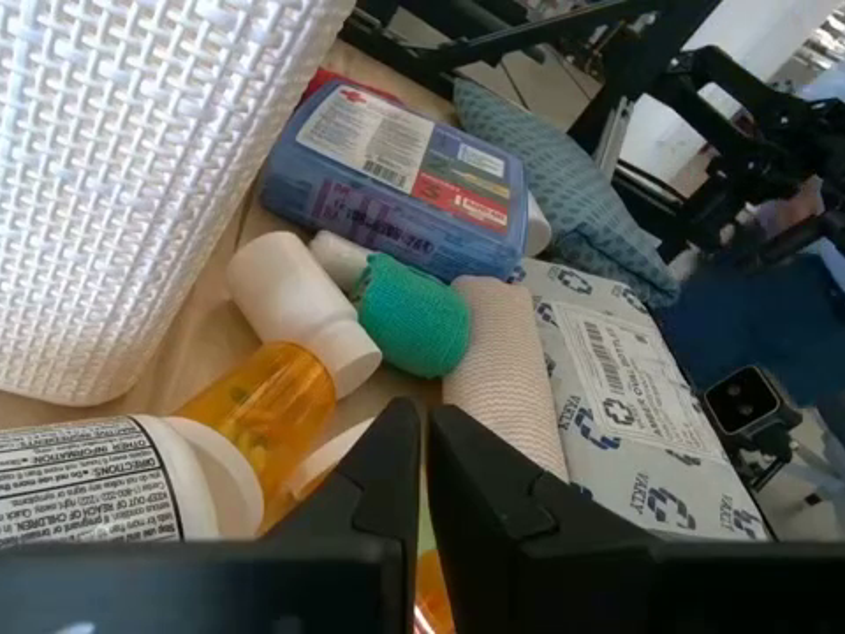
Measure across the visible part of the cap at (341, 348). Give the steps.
True size: about 3.0 cm
Edges: (327, 327), (363, 381)
Apparent size = sqrt((363 - 327)^2 + (381 - 327)^2) = 65 px
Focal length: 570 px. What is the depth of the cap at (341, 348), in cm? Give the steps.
Distance = focal length * true size / apparent size = 570 * 3.0 / 65 = 26.3 cm
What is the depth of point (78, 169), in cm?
14.5
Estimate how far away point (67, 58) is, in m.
0.127
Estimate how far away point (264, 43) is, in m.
0.128
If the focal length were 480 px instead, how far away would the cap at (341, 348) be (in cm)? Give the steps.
Distance = focal length * true size / apparent size = 480 * 3.0 / 65 = 22.2 cm
